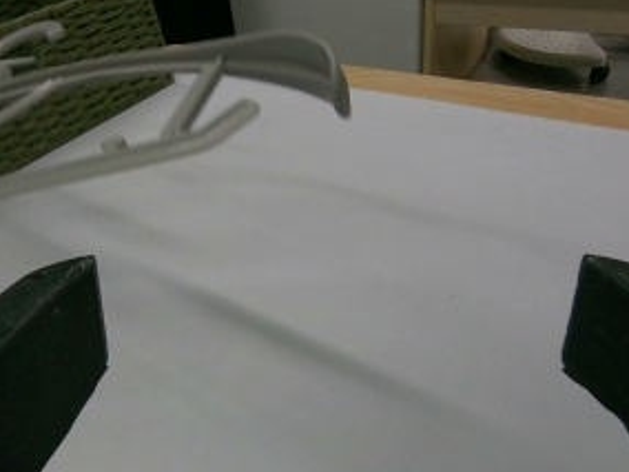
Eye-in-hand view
the surface at (91,360) depth (from camera) - 3 in
the surface at (565,231) observed depth - 12 in
viewer distance to the surface at (481,7) - 54 in
range to the surface at (160,38) - 21 in
the surface at (131,91) z distance from camera - 21 in
